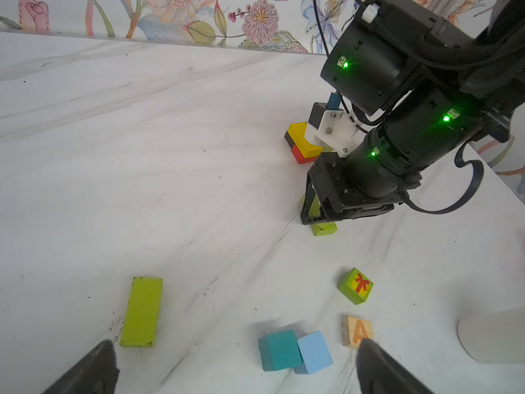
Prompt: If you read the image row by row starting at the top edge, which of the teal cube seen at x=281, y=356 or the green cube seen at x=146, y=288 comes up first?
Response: the green cube

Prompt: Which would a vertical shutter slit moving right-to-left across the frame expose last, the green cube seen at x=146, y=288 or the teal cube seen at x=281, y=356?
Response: the green cube

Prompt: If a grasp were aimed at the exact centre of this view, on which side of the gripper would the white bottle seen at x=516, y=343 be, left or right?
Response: right

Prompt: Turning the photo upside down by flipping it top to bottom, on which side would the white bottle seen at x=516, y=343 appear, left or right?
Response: right

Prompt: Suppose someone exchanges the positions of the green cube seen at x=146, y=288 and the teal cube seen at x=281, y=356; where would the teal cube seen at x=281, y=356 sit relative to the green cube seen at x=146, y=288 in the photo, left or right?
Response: left

